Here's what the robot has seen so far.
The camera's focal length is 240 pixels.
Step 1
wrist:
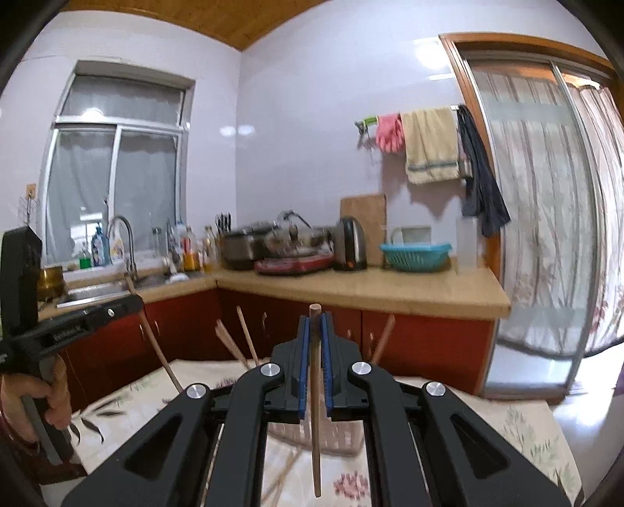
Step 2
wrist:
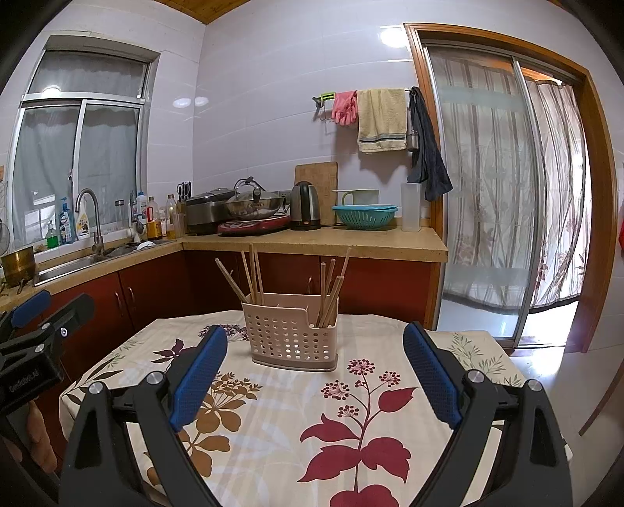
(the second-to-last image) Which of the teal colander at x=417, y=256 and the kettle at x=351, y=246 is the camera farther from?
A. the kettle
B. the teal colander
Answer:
A. the kettle
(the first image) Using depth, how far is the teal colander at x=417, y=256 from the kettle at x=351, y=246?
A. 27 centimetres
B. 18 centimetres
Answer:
A. 27 centimetres
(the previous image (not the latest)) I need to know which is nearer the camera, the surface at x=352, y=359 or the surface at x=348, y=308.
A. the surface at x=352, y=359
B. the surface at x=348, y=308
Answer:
A. the surface at x=352, y=359
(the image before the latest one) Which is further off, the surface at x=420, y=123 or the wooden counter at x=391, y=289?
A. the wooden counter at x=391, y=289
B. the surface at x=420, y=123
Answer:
B. the surface at x=420, y=123
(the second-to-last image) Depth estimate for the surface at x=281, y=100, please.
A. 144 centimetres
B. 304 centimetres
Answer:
A. 144 centimetres
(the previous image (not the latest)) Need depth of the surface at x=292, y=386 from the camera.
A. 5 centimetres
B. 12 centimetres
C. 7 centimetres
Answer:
C. 7 centimetres
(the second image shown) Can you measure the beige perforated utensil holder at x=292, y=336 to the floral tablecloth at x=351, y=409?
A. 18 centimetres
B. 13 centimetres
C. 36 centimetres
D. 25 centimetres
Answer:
A. 18 centimetres
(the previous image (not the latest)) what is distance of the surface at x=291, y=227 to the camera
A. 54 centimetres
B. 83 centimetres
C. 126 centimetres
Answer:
B. 83 centimetres
